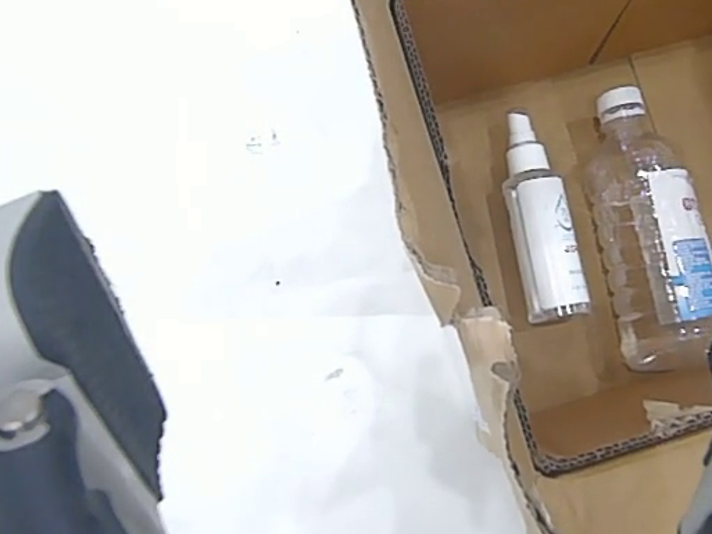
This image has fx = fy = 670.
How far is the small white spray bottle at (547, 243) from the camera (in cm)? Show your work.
True size ≈ 13.7 cm
Endpoints: (520, 112), (562, 317)
Size in pixels = sqrt((562 - 520)^2 + (317 - 112)^2) = 209 px
Distance from the camera = focal length * true size / size in pixels = 670 * 13.7 / 209 = 43.9 cm
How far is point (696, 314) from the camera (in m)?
0.382
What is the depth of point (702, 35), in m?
0.488
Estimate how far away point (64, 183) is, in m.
0.450
